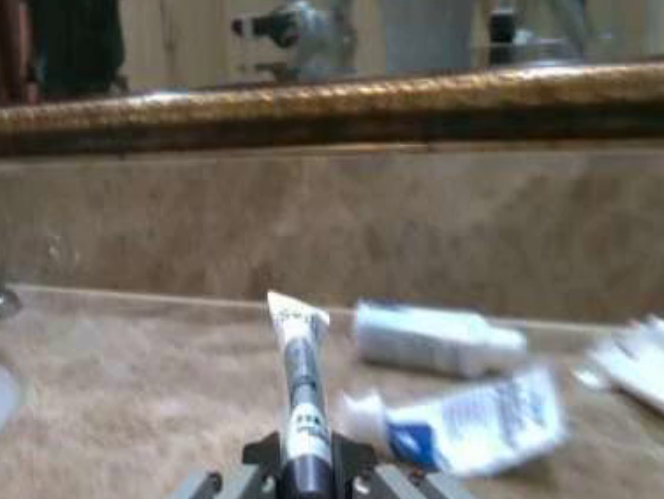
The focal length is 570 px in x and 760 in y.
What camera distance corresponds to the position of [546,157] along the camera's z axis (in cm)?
53.3

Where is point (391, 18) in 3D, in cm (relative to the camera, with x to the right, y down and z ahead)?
(13.2, -39.3, 133.9)

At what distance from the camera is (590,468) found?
38.5 cm

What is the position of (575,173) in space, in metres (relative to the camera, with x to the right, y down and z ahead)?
(0.212, -0.049, 0.529)

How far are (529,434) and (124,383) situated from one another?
1.099 feet

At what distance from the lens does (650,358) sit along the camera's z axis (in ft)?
1.49

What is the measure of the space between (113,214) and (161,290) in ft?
0.29

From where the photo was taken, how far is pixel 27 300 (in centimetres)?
67.9

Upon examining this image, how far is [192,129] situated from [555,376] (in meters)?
0.40

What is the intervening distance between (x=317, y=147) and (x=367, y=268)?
10.5cm

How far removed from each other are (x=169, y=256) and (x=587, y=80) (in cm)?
44.1

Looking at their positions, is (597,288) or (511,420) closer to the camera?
(511,420)

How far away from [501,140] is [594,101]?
0.08m

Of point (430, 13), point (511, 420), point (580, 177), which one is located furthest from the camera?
point (430, 13)

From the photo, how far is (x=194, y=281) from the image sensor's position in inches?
25.54

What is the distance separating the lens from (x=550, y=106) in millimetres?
516

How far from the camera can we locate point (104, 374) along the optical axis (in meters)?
0.52

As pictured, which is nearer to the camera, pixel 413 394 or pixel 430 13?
pixel 413 394

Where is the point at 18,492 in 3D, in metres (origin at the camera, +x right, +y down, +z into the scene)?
(-0.218, 0.127, 0.375)

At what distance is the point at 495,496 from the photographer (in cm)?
36.5

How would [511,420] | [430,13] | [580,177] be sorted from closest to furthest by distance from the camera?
[511,420], [580,177], [430,13]

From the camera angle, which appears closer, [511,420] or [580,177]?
[511,420]

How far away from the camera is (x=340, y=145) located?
0.58 m
